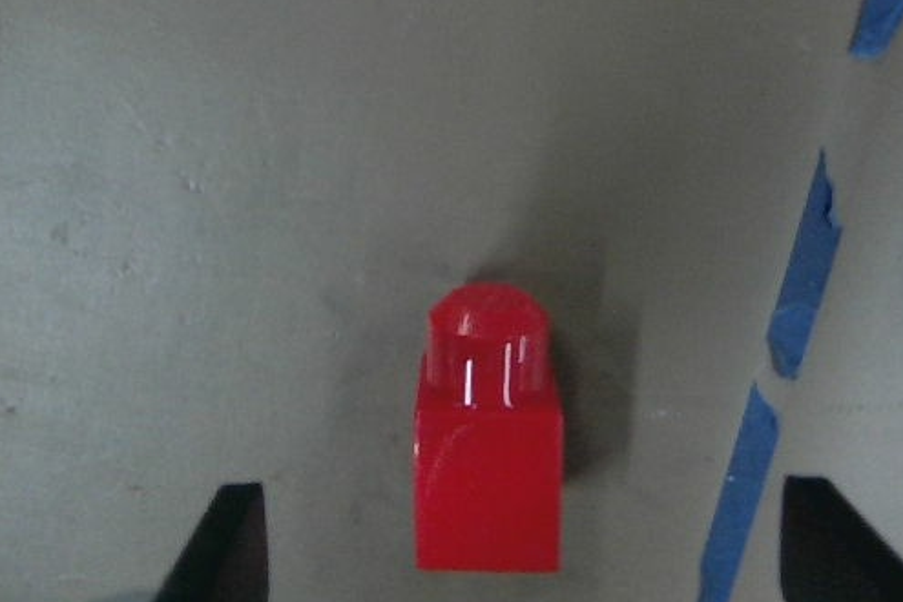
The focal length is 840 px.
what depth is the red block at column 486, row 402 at about 176 mm
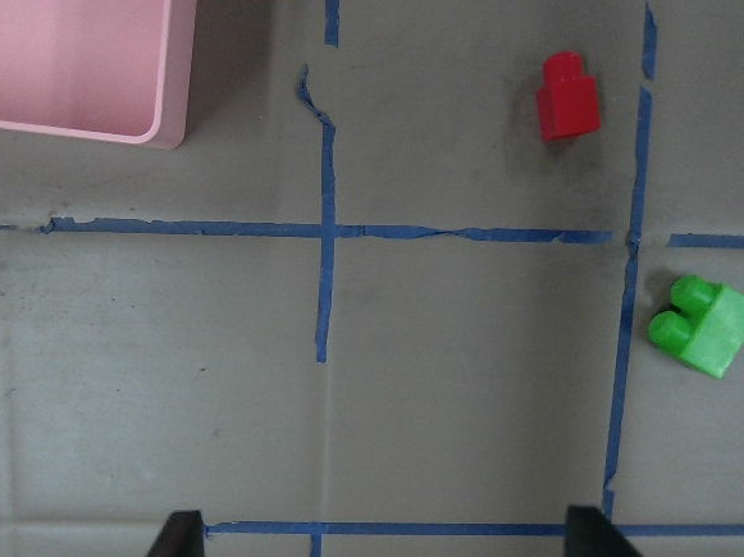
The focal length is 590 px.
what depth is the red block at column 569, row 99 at about 415 mm
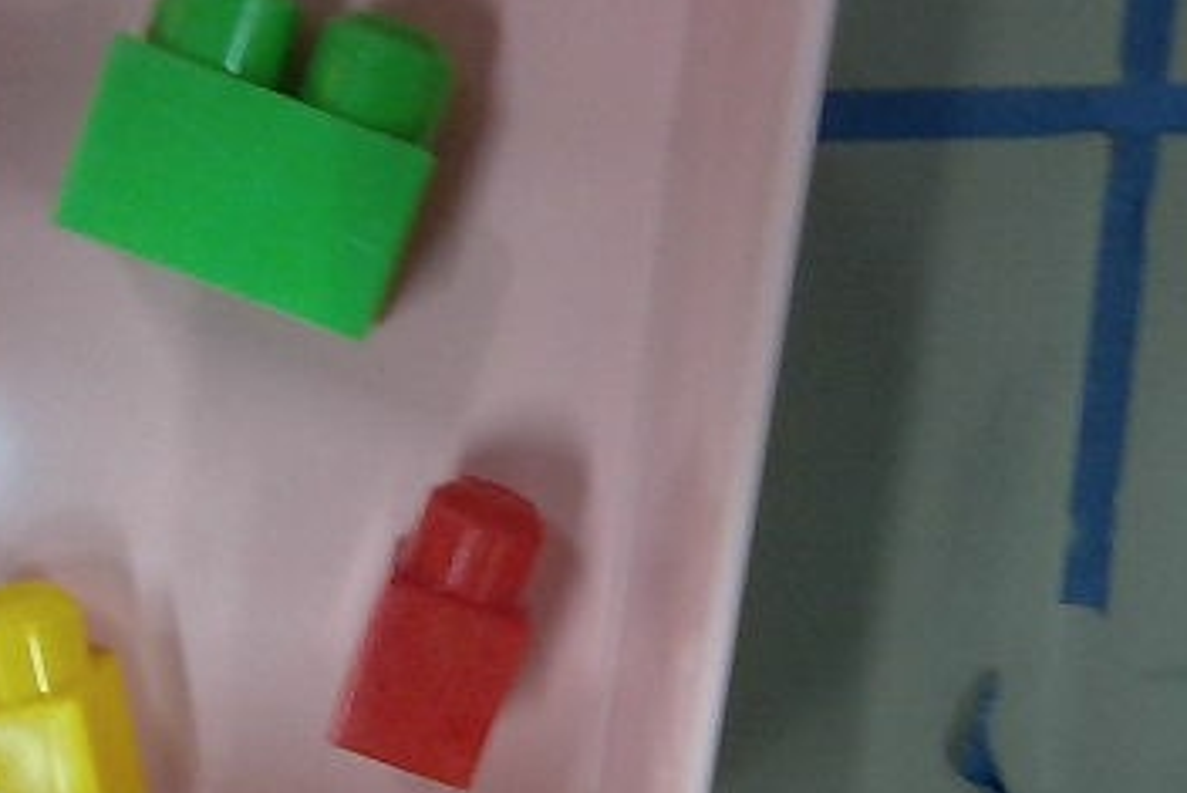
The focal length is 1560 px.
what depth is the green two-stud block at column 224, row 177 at about 291 mm
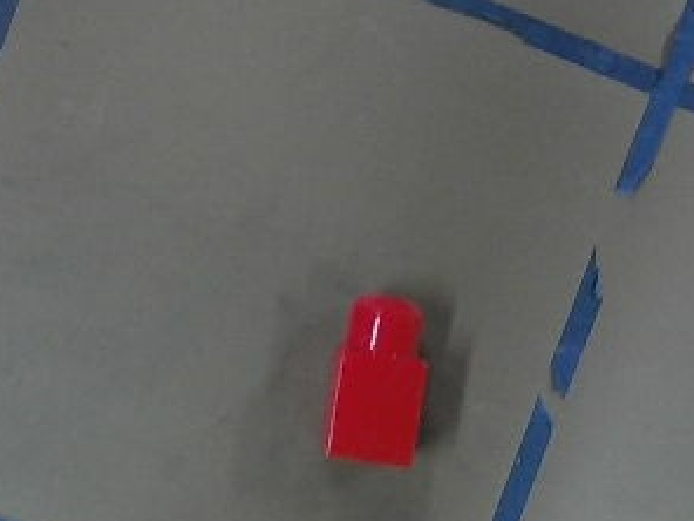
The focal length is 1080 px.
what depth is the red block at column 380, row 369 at about 375 mm
